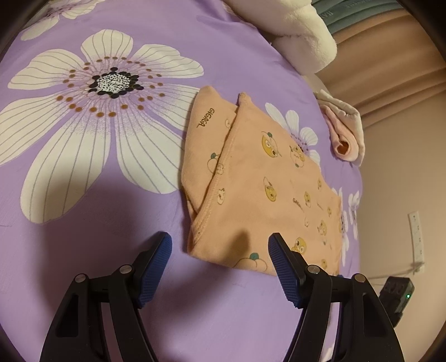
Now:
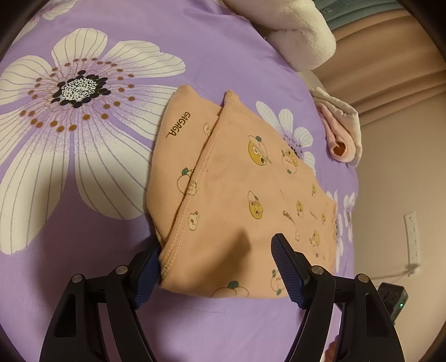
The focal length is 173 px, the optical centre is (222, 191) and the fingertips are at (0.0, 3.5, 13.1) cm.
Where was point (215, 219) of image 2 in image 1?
[238, 196]
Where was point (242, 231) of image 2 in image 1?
[260, 210]
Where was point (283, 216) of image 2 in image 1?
[293, 203]
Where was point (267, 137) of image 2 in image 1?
[277, 134]
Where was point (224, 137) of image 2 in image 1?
[242, 131]
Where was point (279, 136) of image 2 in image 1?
[287, 134]
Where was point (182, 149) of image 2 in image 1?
[210, 137]
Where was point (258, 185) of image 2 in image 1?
[271, 173]
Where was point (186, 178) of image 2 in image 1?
[214, 161]
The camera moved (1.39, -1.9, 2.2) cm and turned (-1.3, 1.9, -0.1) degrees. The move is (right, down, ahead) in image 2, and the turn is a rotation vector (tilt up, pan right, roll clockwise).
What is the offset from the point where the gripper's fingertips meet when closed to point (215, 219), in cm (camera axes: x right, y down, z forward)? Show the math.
In image 1: (238, 196)
Lens distortion: small
Without the rotation = (238, 196) rotated by (1.3, -1.9, 0.1) degrees = (232, 192)
Shift in y = 192 - 219 = -27 px
Pixels from centre = 192 - 191 = 1 px
Depth = (focal length * move down - pixels from centre * move ahead) / shift = (173 * (-1.9) - 1 * 2.2) / (-27) = (-328.7 - 2.2) / (-27) = -330.9 / (-27) = 12.3 cm
Right of the camera = (x - centre x) * depth / focal length = (215 - 222) * 12.3 / 173 = -0.5 cm
Down from the camera = (y - centre y) * depth / focal length = (219 - 191) * 12.3 / 173 = 2.0 cm
From the fingertips = (right, down, depth) - fingertips = (-0.5, 2.0, 12.3) - (0.0, 3.5, 13.1) = (-0.5, -1.5, -0.8) cm
Between the fingers? maybe
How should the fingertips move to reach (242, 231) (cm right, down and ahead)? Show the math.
In image 1: (260, 210)
Lens distortion: small
Without the rotation = (260, 210) rotated by (1.3, -1.9, 0.1) degrees = (254, 206)
Shift in y = 206 - 231 = -25 px
Pixels from centre = 206 - 191 = 15 px
Depth = (focal length * move down - pixels from centre * move ahead) / shift = (173 * (-1.9) - 15 * 2.2) / (-25) = (-328.7 - 33) / (-25) = -361.7 / (-25) = 14.5 cm
Right of the camera = (x - centre x) * depth / focal length = (242 - 222) * 14.5 / 173 = 1.7 cm
Down from the camera = (y - centre y) * depth / focal length = (231 - 191) * 14.5 / 173 = 3.4 cm
From the fingertips = (right, down, depth) - fingertips = (1.7, 3.4, 14.5) - (0.0, 3.5, 13.1) = (1.7, -0.1, 1.4) cm
Between the fingers? maybe
